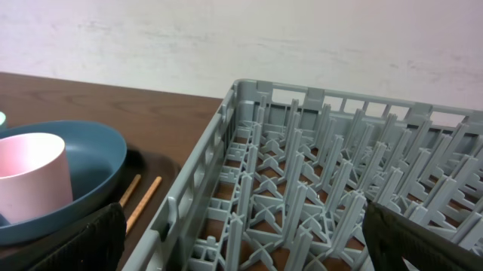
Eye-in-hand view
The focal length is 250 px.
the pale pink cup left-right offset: left by 19.2 centimetres
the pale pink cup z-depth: 22.8 centimetres
